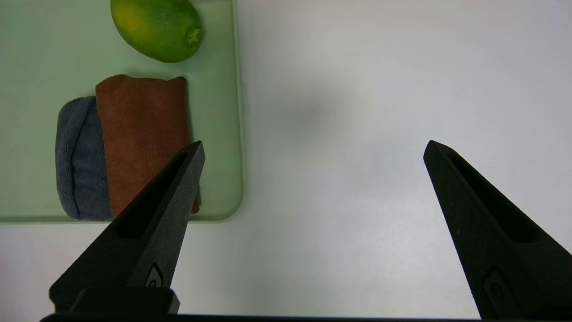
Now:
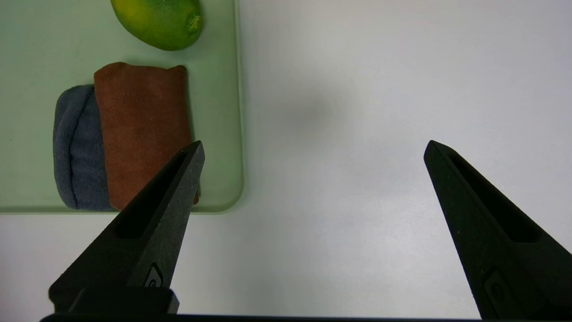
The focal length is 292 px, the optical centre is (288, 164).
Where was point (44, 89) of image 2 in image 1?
[45, 101]
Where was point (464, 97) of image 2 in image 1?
[458, 105]
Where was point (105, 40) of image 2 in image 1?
[106, 52]
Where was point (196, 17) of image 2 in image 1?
[196, 30]
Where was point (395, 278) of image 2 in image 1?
[394, 284]
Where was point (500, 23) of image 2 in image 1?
[492, 33]
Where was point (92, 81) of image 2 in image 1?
[93, 93]
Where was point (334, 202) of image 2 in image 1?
[333, 209]
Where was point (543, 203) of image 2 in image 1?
[537, 207]
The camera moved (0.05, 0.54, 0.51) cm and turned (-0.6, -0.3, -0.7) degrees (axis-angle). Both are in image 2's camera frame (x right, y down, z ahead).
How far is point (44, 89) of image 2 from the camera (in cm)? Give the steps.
Match in image 1: (45, 101)
Lens distortion: small
With the camera's turn undone = (45, 101) rotated by (0.6, 0.3, 0.7) degrees = (48, 95)
Parallax in y = 95 − 89 = 6 px, too small to triangulate
Depth by eye ≈ 32.8 cm
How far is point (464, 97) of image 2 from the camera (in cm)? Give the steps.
Match in image 1: (458, 105)
Lens distortion: small
With the camera's turn undone = (458, 105) rotated by (0.6, 0.3, 0.7) degrees = (461, 104)
Parallax in y = 104 − 97 = 7 px, too small to triangulate
Depth by eye ≈ 27.2 cm
